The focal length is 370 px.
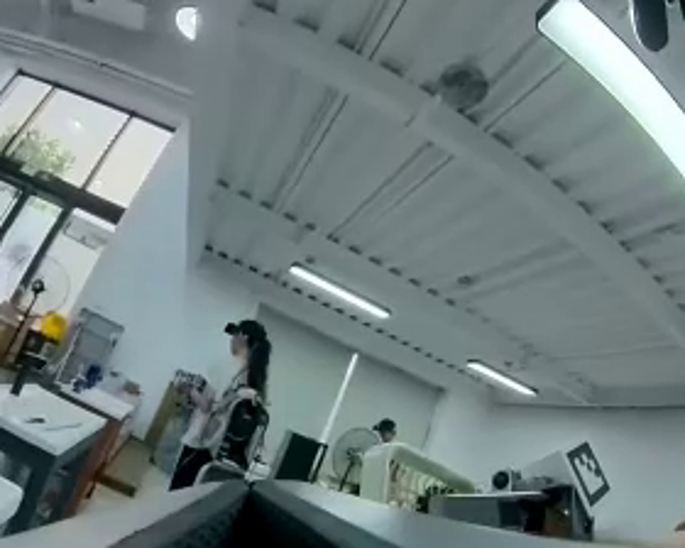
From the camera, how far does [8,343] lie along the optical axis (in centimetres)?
292.5

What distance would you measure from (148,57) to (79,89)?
1208 mm

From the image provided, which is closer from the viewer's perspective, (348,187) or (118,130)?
(348,187)

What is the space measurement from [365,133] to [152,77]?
395.5cm

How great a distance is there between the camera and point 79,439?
0.969 m

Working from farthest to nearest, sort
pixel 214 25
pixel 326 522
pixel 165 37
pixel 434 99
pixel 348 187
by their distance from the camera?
pixel 165 37, pixel 348 187, pixel 434 99, pixel 214 25, pixel 326 522

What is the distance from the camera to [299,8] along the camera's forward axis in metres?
1.663

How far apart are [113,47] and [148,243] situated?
3.021m

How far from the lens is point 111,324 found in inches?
154.77

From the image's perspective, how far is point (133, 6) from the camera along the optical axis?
3682 millimetres

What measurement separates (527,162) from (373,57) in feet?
3.405

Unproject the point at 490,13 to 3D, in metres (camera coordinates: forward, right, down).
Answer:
(1.444, 0.685, -1.104)

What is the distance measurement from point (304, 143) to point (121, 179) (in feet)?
11.539

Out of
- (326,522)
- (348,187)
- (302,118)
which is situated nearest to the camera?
(326,522)

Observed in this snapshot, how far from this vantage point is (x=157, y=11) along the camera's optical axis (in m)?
3.774

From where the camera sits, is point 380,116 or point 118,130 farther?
point 118,130

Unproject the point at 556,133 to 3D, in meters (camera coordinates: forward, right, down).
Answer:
(1.852, 1.134, -0.724)

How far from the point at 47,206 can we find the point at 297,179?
3816 mm

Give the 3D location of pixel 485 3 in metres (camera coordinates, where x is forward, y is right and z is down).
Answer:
(1.413, 0.659, -1.131)

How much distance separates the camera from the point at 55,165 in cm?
412.6

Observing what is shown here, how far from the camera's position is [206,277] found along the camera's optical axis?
4.675 m

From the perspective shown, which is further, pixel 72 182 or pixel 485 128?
pixel 72 182

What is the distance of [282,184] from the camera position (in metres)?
3.019
